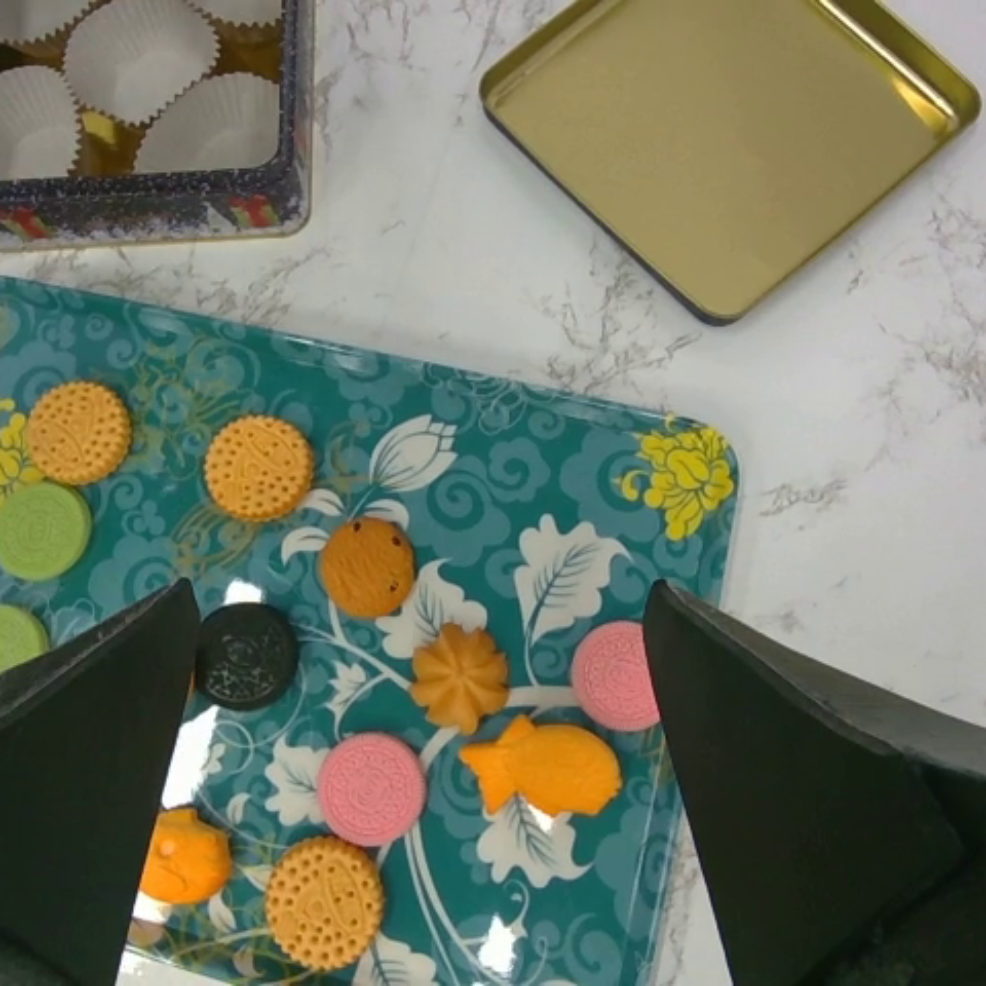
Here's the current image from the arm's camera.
Operator: How far in front of the end effector tip, along its axis, is the teal tray at pixel (x=545, y=504)? A rough figure will do. Don't use digits.
Robot: fourteen centimetres
Operator: Find the distance between the round orange cookie at pixel (x=327, y=892) and the camera. A rough figure will do. Don't use digits.
Robot: thirty-two centimetres
Operator: distance gripper fingertips→the gold tin at pixel (x=728, y=132)? A rough figure will do. Don't use digits.
Robot: thirty-four centimetres
